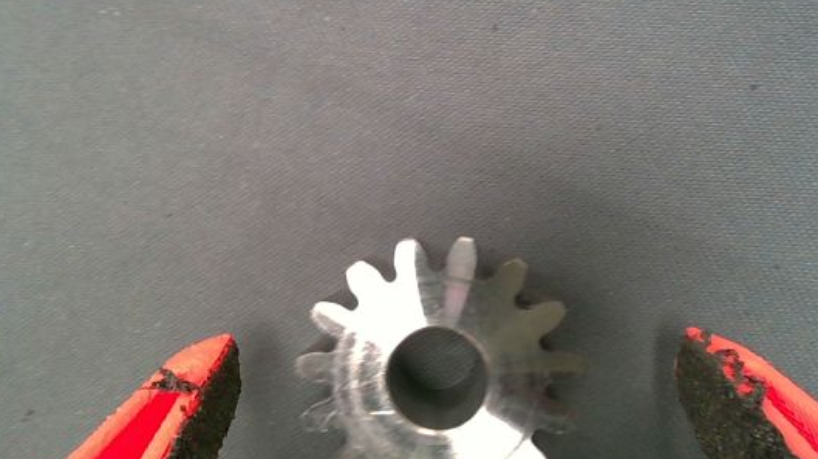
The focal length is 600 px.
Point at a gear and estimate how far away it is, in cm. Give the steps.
Position in the image: (413, 455)
Edge pixels: (321, 352), (561, 407)
Size in pixels = sqrt((561 - 321)^2 + (407 - 352)^2) = 246 px
True size ≈ 3.8 cm
Distance from the camera = focal length * true size / size in pixels = 600 * 3.8 / 246 = 9.3 cm
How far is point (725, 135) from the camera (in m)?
0.110
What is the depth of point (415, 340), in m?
0.106
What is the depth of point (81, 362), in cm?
11.0
